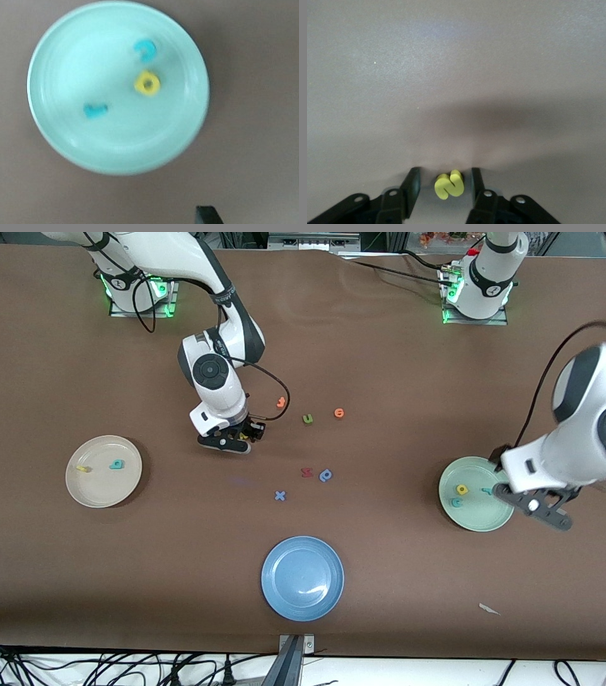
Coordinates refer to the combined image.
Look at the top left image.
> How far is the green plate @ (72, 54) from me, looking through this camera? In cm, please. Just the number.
40.6
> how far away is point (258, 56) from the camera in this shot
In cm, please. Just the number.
42.5
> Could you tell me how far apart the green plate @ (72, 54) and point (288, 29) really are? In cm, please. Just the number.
23.8
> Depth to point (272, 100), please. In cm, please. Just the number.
44.5
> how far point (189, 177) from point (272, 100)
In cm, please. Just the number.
13.4
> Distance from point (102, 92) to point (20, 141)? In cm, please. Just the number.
12.0
